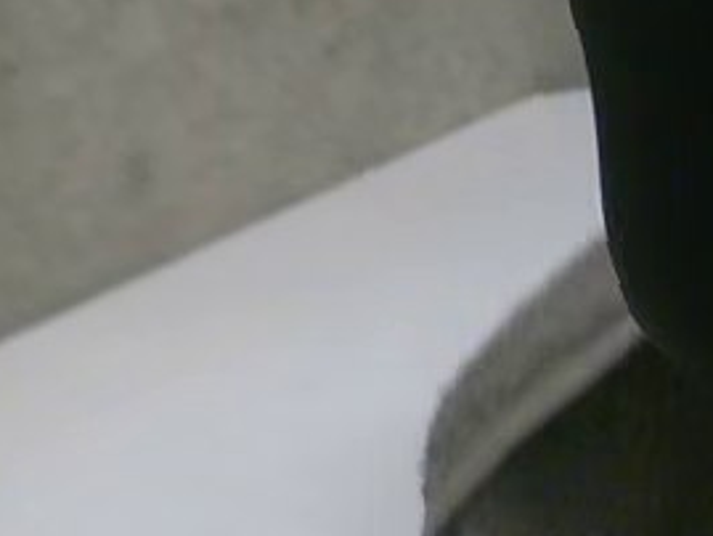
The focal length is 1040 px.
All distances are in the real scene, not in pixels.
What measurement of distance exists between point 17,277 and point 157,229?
11.2 centimetres

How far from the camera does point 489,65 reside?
952mm

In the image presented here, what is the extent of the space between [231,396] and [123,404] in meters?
0.06

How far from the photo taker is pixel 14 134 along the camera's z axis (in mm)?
652

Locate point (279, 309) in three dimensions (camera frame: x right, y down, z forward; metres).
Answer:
(-0.046, 0.023, 0.614)

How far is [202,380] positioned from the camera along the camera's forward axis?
53.8 centimetres

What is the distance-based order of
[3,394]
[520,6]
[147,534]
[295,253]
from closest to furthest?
1. [147,534]
2. [3,394]
3. [295,253]
4. [520,6]

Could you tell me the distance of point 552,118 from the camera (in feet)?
2.97

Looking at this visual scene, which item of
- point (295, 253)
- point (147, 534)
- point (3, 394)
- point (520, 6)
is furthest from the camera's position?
point (520, 6)

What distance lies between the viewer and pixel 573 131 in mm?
853

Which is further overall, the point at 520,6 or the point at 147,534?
the point at 520,6

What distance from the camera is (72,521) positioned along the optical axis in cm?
43.2

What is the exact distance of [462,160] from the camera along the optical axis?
837 millimetres

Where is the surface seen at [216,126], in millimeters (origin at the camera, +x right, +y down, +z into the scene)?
(-104, -105, 760)

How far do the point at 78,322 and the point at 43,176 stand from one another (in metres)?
0.10

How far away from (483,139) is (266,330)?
1.202 ft

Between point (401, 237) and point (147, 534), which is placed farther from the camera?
point (401, 237)

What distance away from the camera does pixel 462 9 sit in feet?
3.02

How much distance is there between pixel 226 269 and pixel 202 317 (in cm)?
8.4

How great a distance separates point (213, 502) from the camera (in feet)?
1.39

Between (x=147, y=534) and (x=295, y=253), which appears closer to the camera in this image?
(x=147, y=534)

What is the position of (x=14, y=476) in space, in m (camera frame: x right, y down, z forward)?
(-0.160, 0.098, 0.481)

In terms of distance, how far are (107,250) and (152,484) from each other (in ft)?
0.96
